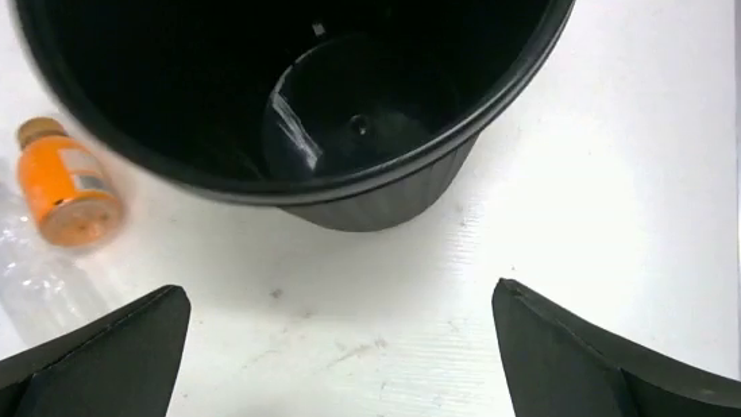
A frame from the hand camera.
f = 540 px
### Left or right: which way does the orange bottle at (x=68, y=190) travel to reach the black bin at (x=308, y=56) in this shot?
Right

### Assuming the black bin at (x=308, y=56) stays put, should the orange bottle at (x=68, y=190) be carried down or up in the picture to reach it?
Up

